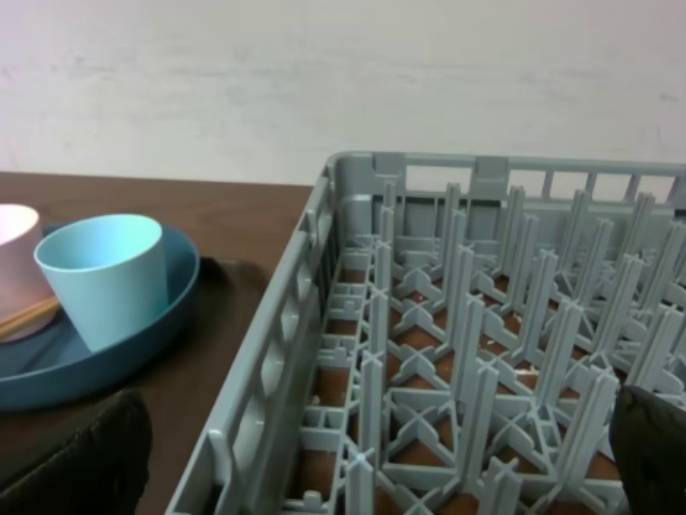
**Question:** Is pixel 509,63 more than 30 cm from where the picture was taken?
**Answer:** yes

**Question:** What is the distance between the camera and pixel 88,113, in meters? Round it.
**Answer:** 0.63 m

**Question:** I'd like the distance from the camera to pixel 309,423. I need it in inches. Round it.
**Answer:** 11 in

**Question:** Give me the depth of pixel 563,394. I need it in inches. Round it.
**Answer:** 12 in

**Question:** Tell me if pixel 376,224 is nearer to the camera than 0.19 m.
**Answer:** no

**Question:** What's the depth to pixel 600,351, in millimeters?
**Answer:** 322 mm

